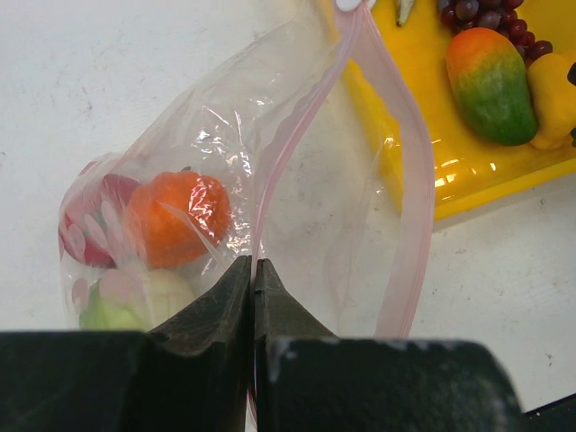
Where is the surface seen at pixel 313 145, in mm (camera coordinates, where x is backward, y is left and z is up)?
(-398, -26, 71)

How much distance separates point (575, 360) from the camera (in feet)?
1.23

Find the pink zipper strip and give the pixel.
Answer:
(416,180)

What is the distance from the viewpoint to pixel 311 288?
1.215ft

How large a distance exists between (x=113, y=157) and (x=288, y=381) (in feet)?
1.27

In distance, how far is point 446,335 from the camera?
0.37 meters

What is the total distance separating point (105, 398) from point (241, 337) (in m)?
0.07

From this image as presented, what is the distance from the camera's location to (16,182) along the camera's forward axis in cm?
36.7

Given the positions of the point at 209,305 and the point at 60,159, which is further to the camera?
the point at 60,159

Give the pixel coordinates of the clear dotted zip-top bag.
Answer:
[313, 180]

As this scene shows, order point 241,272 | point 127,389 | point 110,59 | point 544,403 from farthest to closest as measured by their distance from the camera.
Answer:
point 110,59
point 544,403
point 241,272
point 127,389

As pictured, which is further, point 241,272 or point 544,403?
point 544,403

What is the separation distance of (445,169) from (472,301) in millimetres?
131

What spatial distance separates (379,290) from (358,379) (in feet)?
1.17

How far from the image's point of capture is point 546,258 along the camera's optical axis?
1.289 feet

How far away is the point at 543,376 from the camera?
370 millimetres

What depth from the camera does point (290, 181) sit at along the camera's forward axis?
0.39 meters

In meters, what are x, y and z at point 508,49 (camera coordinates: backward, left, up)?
(-0.368, -0.203, 0.154)

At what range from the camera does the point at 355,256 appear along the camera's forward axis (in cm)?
37.9
